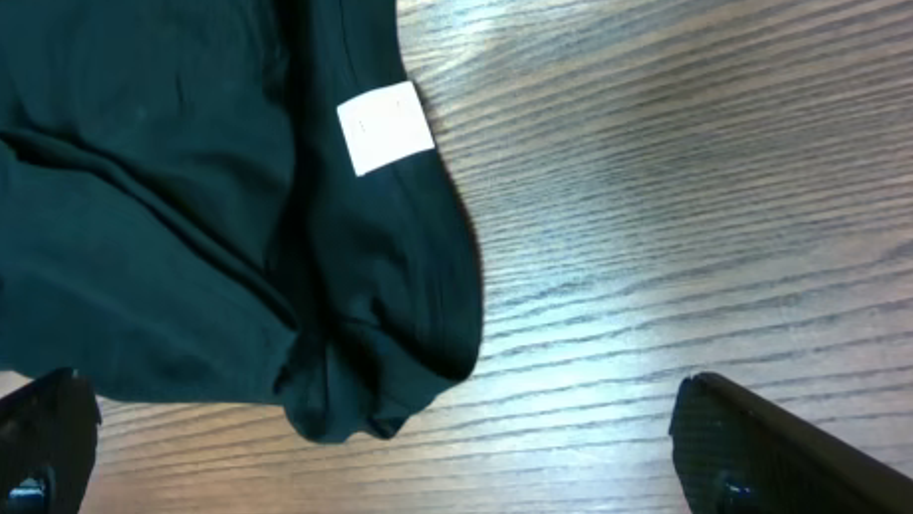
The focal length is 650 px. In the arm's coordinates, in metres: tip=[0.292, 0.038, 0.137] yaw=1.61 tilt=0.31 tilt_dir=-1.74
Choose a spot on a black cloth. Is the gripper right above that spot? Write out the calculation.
Black cloth: at (60, 193)
Where the gripper would land: (509, 126)
Offset right in the image ≈ -0.169 m
Offset up in the image ≈ -0.032 m
Image right, in the arm's axes = (cos(yaw), sin(yaw)) = (cos(1.61), sin(1.61)) = (-0.039, 0.999)
Image up, in the arm's axes = (-sin(yaw), cos(yaw)) = (-0.999, -0.039)
Move = offset right · image right + offset up · image up = -0.169 · (-0.039, 0.999) + (-0.032) · (-0.999, -0.039) = (0.039, -0.168) m
Target = tip + move = (0.292, 0.038) + (0.039, -0.168) = (0.331, -0.130) m
Distance to move = √(0.039² + (-0.168)²) = 0.172 m
Lined up (within 0.02 m)? 0.172 ≥ 0.02, so no
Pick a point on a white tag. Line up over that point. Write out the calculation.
White tag: at (382, 114)
Where the gripper would land: (509, 126)
Offset right in the image ≈ -0.044 m
Offset up in the image ≈ 0.003 m
Image right, in the arm's axes = (cos(yaw), sin(yaw)) = (cos(1.61), sin(1.61)) = (-0.039, 0.999)
Image up, in the arm's axes = (-sin(yaw), cos(yaw)) = (-0.999, -0.039)
Move = offset right · image right + offset up · image up = -0.044 · (-0.039, 0.999) + 0.003 · (-0.999, -0.039) = (-0.001, -0.044) m
Target = tip + move = (0.292, 0.038) + (-0.001, -0.044) = (0.291, -0.006) m
Distance to move = √((-0.001)² + (-0.044)²) = 0.044 m
Already lined up (within 0.02 m)? 0.044 ≥ 0.02, so no
